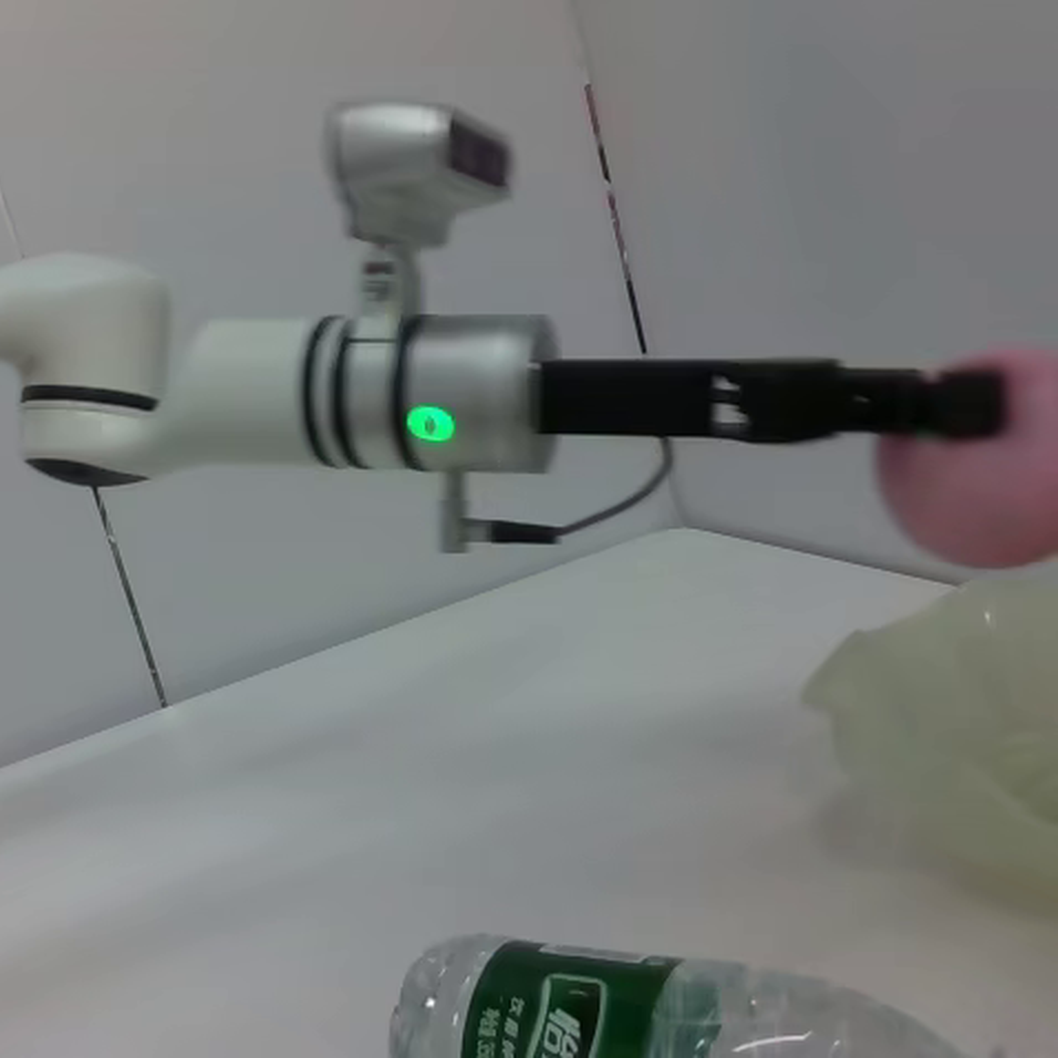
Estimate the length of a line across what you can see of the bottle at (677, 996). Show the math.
True size ≈ 12.8 cm
Opposite edges: (399, 996), (870, 996)
Size in the image = 870 - 399 = 471 px
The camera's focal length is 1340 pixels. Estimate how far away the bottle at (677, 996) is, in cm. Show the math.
Distance from the camera = focal length × true size / size in the image = 1340 × 12.8 / 471 = 36.4 cm
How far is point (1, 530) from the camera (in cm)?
85.8
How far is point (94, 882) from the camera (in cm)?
65.6
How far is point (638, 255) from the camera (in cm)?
93.5
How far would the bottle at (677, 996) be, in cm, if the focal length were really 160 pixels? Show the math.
Distance from the camera = focal length × true size / size in the image = 160 × 12.8 / 471 = 4.3 cm
